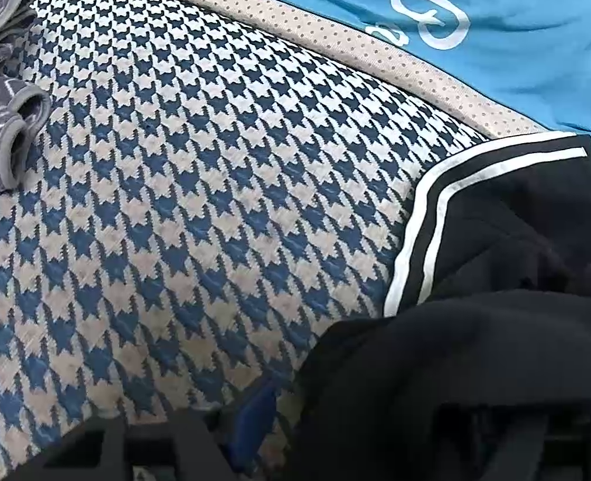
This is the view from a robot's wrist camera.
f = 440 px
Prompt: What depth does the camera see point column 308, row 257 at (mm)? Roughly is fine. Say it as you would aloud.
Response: two hundred thirty-one millimetres

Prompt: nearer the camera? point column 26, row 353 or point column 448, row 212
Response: point column 26, row 353

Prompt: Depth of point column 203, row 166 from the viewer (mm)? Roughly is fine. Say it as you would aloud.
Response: two hundred fifty-two millimetres

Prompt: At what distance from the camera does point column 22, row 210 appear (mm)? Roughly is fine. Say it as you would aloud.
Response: two hundred twelve millimetres

